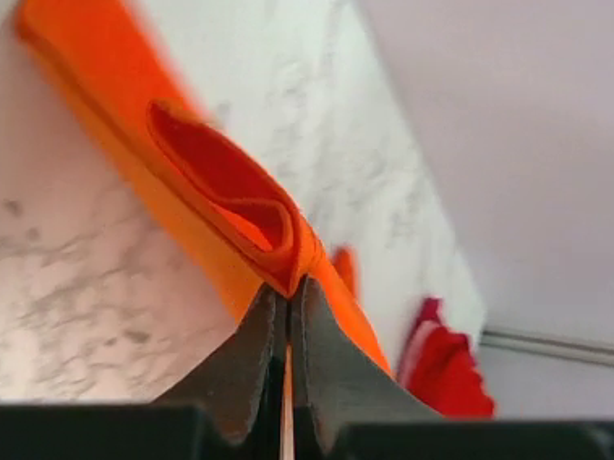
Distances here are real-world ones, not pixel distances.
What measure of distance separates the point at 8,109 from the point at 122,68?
7.6 cm

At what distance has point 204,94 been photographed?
18.45 inches

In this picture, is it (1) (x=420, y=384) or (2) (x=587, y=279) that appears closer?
(1) (x=420, y=384)

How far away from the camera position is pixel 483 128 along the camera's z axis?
715 mm

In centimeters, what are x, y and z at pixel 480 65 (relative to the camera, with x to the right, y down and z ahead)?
(17.7, -16.8, 64.6)

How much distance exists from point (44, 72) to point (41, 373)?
17.5cm

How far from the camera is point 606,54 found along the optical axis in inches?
22.77

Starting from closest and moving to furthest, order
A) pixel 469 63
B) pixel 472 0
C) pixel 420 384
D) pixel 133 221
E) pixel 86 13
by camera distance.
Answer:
pixel 86 13 < pixel 133 221 < pixel 472 0 < pixel 469 63 < pixel 420 384

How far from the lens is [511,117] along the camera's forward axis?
26.96 inches

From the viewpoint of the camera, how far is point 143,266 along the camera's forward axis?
430 mm

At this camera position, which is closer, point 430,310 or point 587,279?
point 430,310

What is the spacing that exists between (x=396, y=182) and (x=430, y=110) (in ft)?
0.295

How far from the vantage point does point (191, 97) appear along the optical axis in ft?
1.499

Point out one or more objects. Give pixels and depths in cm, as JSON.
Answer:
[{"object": "orange t-shirt", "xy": [117, 85], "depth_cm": 38.5}]

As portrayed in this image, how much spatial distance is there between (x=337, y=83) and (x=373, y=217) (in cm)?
15.8

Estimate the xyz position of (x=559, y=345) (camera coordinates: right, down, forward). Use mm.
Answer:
(401, 184, 1016)

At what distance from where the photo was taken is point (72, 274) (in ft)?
1.259

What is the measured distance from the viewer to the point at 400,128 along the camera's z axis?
0.741 m
